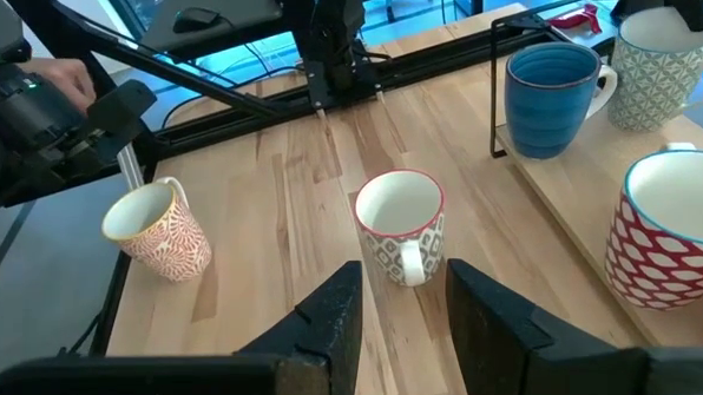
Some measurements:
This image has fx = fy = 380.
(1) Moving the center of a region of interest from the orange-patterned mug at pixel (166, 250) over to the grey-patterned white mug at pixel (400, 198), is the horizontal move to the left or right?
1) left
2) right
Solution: 2
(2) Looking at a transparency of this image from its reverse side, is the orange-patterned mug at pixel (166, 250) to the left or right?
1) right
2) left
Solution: 1
